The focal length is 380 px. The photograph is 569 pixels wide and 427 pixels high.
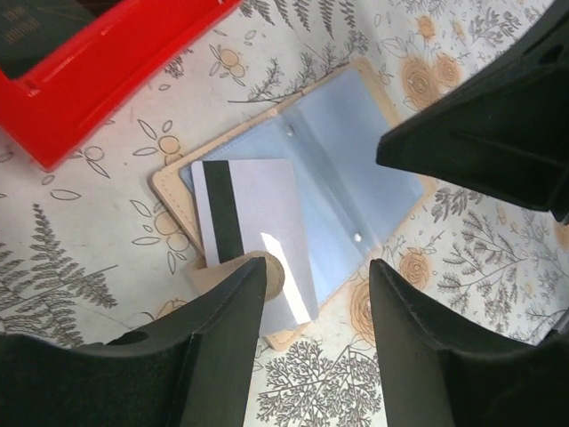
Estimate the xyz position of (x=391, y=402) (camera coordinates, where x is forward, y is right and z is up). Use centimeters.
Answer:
(10.2, 3.0, -5.2)

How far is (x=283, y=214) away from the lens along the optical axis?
7.95 inches

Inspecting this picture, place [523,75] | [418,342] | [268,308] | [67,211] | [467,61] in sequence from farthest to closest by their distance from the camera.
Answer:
1. [467,61]
2. [268,308]
3. [67,211]
4. [523,75]
5. [418,342]

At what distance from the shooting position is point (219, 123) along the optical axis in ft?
0.658

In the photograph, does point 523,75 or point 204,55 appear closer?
point 523,75

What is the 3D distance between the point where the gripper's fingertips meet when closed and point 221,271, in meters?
0.047

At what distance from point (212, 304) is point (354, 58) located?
0.212 m

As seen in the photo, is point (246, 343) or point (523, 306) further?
point (523, 306)

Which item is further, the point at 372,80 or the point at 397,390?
the point at 372,80

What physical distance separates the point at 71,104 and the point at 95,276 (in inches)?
2.68

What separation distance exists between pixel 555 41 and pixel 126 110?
0.179 m

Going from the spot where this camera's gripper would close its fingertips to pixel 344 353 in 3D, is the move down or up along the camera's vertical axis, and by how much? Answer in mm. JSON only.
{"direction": "down", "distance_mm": 58}

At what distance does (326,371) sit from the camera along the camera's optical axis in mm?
204

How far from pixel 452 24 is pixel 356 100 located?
0.156m

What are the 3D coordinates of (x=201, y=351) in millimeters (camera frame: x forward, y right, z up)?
(71, -15, -25)

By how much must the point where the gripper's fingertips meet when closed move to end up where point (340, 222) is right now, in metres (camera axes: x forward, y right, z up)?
(0.069, 0.019, 0.015)

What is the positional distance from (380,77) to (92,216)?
7.90 inches

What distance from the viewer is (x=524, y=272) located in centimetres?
31.0

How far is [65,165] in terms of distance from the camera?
16.5cm

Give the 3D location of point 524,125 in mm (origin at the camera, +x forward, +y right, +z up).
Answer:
(150, 101, 37)

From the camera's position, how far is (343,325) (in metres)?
0.214

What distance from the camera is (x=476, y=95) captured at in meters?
0.151

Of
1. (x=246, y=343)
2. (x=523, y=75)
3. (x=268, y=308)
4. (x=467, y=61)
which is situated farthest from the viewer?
(x=467, y=61)

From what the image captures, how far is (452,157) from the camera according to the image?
17.0 cm

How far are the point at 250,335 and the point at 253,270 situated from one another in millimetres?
21

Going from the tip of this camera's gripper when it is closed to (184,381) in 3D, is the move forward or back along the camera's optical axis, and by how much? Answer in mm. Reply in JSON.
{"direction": "back", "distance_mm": 85}

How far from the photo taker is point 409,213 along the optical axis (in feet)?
0.832
